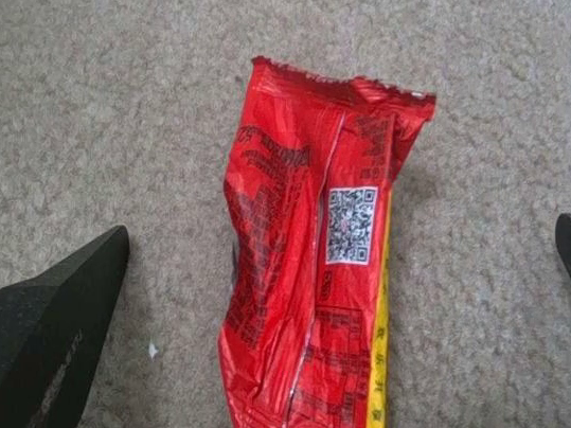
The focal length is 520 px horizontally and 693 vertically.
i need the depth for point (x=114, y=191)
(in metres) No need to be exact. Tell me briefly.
0.13 metres or so.
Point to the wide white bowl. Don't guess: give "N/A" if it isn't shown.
N/A
